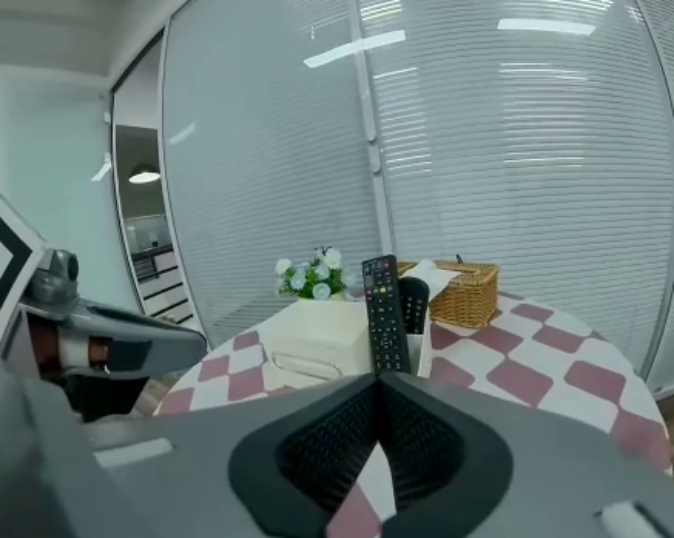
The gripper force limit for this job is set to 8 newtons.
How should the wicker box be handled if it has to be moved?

Grip its sides gently, without crushing the weave.

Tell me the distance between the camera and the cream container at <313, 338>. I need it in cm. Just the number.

29.8

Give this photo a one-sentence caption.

A robot gripper faces a round table with a checkered cloth, where remotes, flowers and a wicker box are set out.

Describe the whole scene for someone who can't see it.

A gripper reaches towards a table covered with a pink and white checkered cloth, which holds a cream holder with remotes, a small bunch of flowers and a wicker box with tissue sticking out. Behind the table are tall glass panels with closed blinds. On the left, part of another robot arm is visible near a gap that looks into another room.

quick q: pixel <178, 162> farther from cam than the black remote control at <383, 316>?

Yes.

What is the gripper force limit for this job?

The gripper force limit is 8 newtons.

